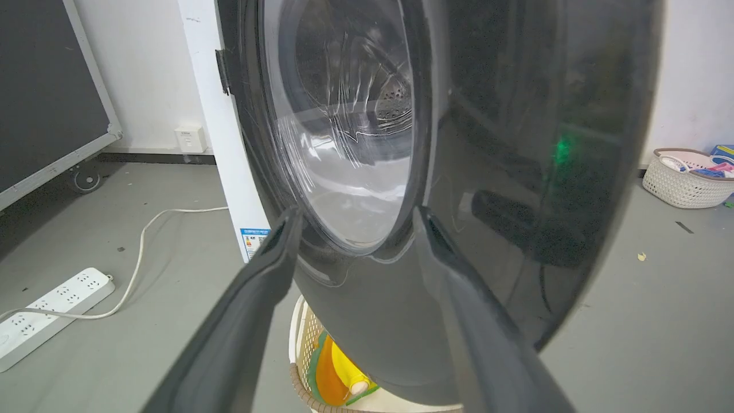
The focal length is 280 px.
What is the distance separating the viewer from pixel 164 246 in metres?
0.77

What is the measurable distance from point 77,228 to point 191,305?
21.53 inches

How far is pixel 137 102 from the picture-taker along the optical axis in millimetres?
1010

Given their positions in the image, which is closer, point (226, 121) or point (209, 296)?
point (226, 121)

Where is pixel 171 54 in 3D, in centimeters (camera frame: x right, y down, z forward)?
(-64.5, -49.1, 91.5)

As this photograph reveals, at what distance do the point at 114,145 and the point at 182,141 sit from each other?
313 mm

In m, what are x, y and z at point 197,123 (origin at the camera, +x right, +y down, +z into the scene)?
(-0.631, -0.293, 1.054)

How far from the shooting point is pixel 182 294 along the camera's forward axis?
64.4 cm

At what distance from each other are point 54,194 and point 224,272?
851 millimetres

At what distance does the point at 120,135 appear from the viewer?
1026 mm

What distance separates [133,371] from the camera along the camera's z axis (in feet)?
1.65

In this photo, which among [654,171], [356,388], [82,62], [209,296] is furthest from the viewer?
[654,171]

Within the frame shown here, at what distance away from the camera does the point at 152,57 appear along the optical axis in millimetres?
920

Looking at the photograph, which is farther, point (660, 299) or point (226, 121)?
point (660, 299)

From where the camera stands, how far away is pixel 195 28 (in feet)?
1.29

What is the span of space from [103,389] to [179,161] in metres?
0.90

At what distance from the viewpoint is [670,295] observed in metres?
0.67

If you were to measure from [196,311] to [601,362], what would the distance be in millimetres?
857

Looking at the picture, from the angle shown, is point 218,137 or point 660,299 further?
point 660,299

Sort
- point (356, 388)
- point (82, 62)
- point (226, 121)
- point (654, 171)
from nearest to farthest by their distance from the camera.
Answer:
1. point (356, 388)
2. point (226, 121)
3. point (82, 62)
4. point (654, 171)

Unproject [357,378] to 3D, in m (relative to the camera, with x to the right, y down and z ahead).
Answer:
(-0.008, 0.257, 0.397)

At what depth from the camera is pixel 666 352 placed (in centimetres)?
54.8

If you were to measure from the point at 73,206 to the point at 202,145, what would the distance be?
462 millimetres
